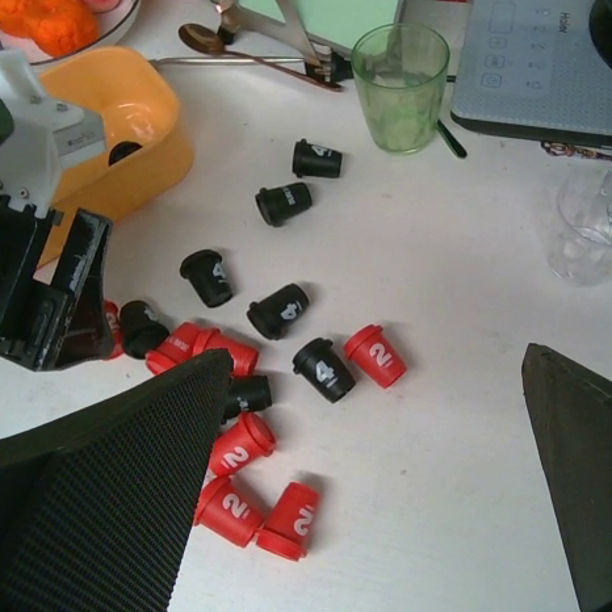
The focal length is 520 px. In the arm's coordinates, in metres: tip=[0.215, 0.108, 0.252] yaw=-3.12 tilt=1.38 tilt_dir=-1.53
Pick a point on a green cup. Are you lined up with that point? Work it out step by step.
Green cup: at (401, 59)
Going straight down, the gripper lands at: (402, 492)
Gap right in the image ≈ 0.011 m
Gap up in the image ≈ 0.367 m
Image right, in the arm's axes = (cos(yaw), sin(yaw)) = (cos(-3.12), sin(-3.12)) = (-1.000, -0.022)
Image up, in the arm's axes = (-sin(yaw), cos(yaw)) = (0.022, -1.000)
Move = gap right * image right + gap up * image up = 0.011 * (-1.000, -0.022) + 0.367 * (0.022, -1.000) = (-0.003, -0.367) m
Target = tip + move = (0.215, 0.108) + (-0.003, -0.367) = (0.212, -0.259) m
Length of the move = sqrt((-0.003)^2 + (-0.367)^2) = 0.367 m
Lined up (within 0.02 m)? 0.367 >= 0.02, so no
